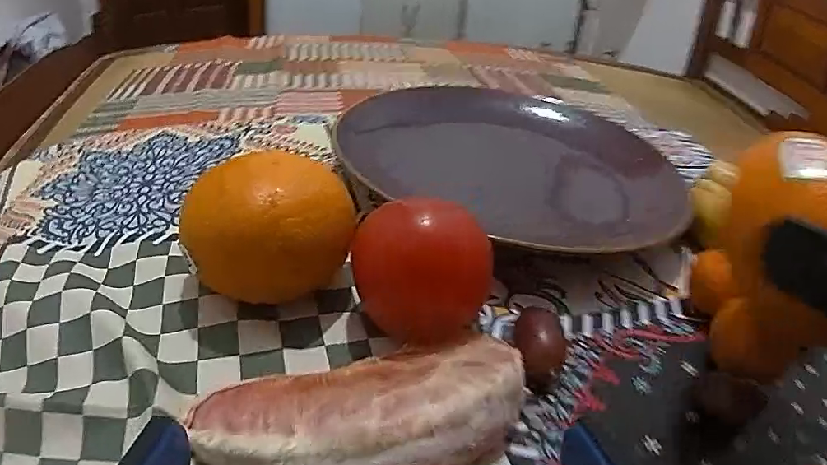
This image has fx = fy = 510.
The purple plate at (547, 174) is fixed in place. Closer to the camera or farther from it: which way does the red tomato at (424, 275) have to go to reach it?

farther

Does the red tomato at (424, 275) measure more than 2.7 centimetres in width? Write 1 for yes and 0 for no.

1

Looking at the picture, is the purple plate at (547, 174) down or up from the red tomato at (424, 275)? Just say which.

up

